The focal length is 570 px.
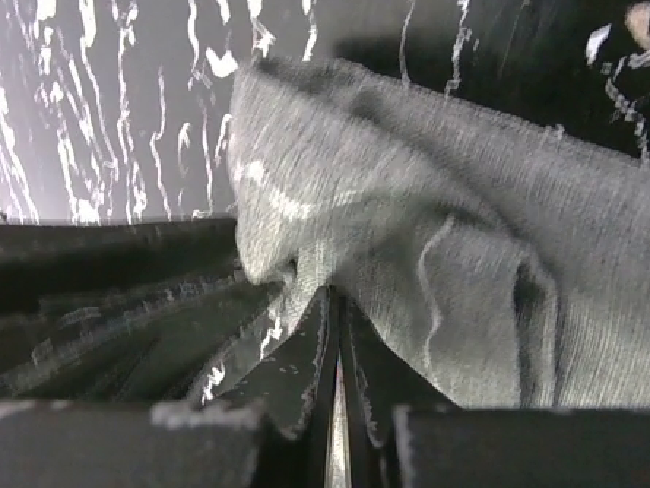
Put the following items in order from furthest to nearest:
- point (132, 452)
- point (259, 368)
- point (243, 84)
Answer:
point (243, 84), point (259, 368), point (132, 452)

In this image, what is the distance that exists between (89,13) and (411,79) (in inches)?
7.43

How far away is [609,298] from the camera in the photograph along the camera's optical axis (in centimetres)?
10.7

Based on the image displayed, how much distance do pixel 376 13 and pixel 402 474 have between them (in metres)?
0.13

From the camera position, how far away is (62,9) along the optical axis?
283 mm

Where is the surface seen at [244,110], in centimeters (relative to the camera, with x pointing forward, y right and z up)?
(13.4, -1.9, 3.1)

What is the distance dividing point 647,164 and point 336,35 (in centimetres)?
8.4

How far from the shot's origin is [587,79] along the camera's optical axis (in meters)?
0.11

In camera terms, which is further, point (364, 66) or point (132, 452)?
point (364, 66)

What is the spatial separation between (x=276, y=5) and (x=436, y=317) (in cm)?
10.1

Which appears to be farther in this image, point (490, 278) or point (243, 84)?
point (243, 84)

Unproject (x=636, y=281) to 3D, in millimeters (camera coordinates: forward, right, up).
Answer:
(103, 57, -7)

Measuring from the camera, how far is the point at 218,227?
15.6 centimetres

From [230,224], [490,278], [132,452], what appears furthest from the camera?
[230,224]

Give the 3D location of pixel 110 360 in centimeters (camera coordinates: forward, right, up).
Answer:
(12.3, -4.6, -2.5)

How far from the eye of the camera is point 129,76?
254 mm

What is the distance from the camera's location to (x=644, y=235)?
101mm

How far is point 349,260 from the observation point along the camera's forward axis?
0.13m

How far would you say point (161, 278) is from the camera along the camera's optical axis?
152 millimetres

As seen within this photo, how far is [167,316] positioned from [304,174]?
1.72 inches

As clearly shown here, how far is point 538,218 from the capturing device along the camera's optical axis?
113mm

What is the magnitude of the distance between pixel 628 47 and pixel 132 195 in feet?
0.85

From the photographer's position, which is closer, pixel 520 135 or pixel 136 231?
pixel 520 135
